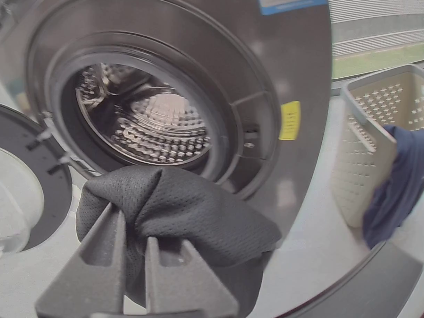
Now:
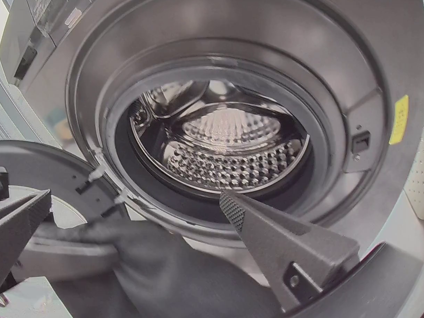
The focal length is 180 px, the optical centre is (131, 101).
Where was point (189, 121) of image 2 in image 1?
[137, 100]
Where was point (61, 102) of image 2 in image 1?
[18, 70]
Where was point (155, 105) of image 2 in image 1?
[109, 83]
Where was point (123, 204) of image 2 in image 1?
[66, 164]
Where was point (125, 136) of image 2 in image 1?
[71, 104]
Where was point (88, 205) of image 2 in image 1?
[36, 162]
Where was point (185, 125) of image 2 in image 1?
[133, 104]
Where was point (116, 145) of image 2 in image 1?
[62, 111]
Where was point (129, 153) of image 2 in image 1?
[74, 121]
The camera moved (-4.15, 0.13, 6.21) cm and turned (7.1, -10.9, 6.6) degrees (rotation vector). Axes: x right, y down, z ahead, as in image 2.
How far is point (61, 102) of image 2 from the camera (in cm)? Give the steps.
Same point in image 1: (18, 70)
Lens distortion: too large to triangulate
Estimated depth ≈ 29.3 cm
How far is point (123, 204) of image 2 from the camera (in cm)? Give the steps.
Same point in image 1: (66, 164)
Lens distortion: too large to triangulate
Estimated depth ≈ 34.7 cm
